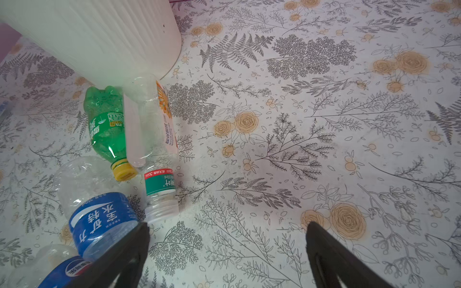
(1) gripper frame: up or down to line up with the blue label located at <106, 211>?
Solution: down
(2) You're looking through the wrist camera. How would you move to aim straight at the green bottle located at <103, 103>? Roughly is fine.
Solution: left 197 millimeters and up 20 millimeters
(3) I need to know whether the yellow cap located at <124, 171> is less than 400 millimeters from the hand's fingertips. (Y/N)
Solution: Y
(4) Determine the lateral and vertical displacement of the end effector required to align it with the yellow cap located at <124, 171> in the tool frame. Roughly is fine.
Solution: left 145 millimeters and down 52 millimeters
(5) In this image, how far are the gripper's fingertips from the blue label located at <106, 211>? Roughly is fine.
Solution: 179 millimeters
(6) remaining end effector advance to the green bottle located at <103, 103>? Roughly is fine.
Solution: 198 millimeters
